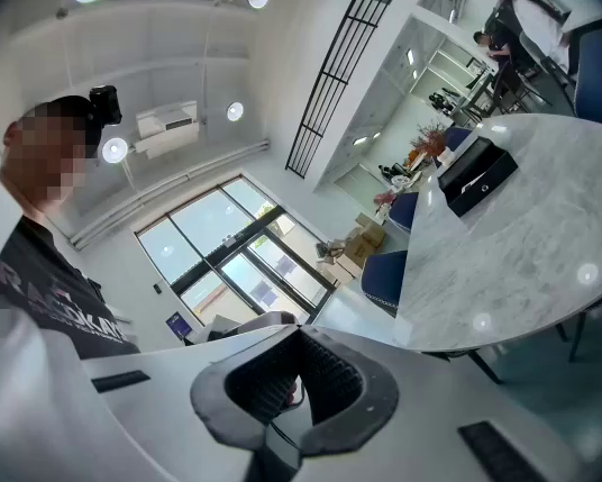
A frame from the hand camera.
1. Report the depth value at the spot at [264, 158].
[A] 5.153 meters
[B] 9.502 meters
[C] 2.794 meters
[A]
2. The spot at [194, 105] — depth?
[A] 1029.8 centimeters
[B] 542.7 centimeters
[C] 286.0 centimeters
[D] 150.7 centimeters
[C]
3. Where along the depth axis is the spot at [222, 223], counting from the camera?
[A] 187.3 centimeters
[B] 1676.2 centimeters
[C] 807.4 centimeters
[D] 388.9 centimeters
[D]
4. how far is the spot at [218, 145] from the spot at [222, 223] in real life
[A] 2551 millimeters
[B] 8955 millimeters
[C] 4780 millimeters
[A]
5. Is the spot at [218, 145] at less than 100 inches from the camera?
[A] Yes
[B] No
[B]
